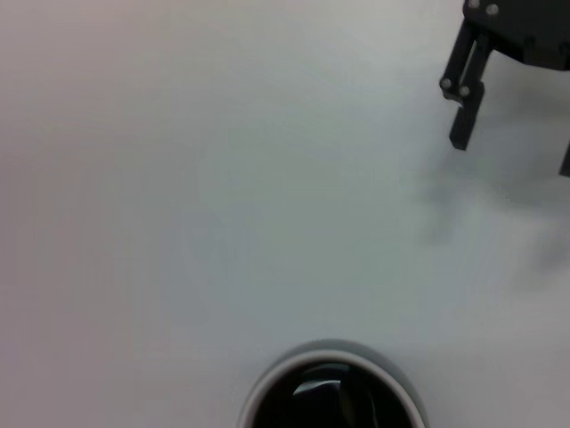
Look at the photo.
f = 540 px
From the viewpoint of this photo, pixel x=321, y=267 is 31cm away.
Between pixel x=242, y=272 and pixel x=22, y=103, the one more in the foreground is pixel x=242, y=272.
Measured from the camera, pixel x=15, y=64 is 38cm away.
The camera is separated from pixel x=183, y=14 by 37cm.
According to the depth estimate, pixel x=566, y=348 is 28cm from the camera.
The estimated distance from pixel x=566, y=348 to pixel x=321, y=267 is 13cm.
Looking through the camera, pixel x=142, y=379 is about 31cm away.
